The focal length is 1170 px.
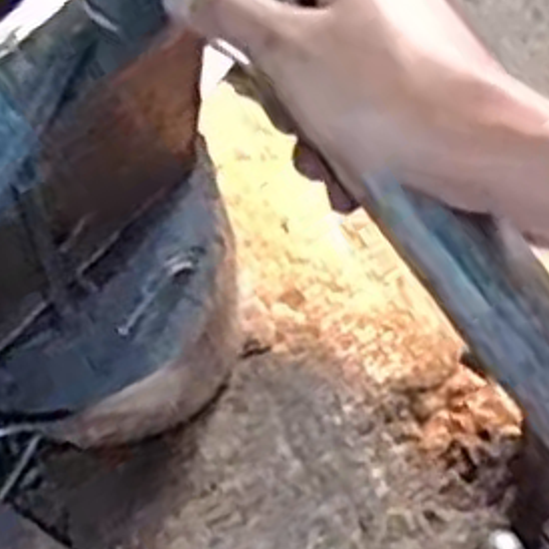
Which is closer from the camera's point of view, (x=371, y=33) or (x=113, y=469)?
(x=371, y=33)

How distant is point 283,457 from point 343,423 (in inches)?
1.79

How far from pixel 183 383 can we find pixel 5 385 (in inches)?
3.93

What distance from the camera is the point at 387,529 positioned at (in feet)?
2.470

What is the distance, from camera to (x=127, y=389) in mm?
627

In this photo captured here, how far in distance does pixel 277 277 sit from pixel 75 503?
20.4cm

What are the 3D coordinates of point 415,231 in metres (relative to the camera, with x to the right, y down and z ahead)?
(0.048, -0.015, 0.392)

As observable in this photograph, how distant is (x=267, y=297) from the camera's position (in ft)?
2.700

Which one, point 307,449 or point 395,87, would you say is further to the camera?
point 307,449

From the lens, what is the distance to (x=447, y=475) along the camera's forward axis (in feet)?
2.526

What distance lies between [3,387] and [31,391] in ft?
0.046

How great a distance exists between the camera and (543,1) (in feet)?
3.049

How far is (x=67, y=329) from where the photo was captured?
0.612 metres

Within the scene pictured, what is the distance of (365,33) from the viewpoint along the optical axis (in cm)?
35.9

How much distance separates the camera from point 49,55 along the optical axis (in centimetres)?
45.9

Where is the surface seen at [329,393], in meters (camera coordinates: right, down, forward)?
(0.037, 0.079, 0.787)

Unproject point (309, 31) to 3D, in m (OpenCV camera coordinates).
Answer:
(0.011, -0.076, 0.363)

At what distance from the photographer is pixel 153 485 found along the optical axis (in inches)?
30.24

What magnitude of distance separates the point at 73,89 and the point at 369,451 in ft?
1.286

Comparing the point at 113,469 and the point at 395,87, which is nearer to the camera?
the point at 395,87

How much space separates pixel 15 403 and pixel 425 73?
1.096ft
